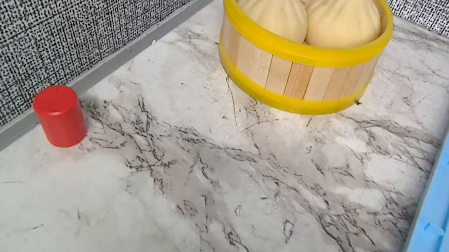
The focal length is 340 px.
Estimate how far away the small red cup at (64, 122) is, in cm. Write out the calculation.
Actual span ≈ 4.5 cm
Edges: (49, 88), (74, 145)
Apparent span = sqrt((74 - 49)^2 + (145 - 88)^2) = 62 px
Depth = focal length * actual span / apparent span = 340 * 4.5 / 62 = 24.7 cm
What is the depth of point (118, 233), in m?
0.23
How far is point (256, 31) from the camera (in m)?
0.28
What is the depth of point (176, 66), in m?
0.34
